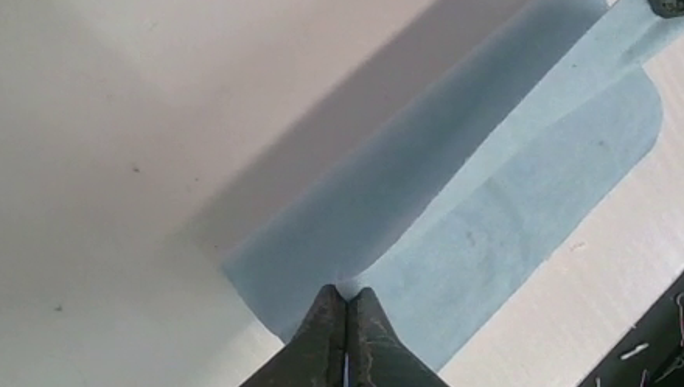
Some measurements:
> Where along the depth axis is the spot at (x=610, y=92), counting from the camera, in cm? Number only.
20.4
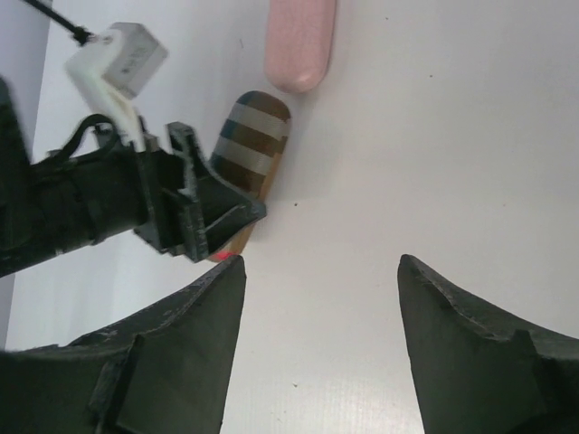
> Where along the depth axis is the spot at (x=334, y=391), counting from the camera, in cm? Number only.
32.6
